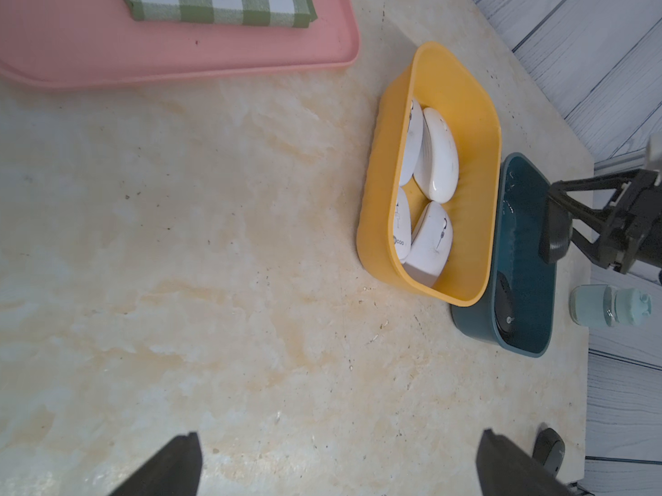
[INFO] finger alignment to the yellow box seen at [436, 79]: Right by 11.8 cm / up by 11.1 cm
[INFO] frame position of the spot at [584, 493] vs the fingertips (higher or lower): Lower
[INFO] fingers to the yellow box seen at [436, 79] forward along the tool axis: 32.5 cm
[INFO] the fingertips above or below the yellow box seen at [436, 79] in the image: Below
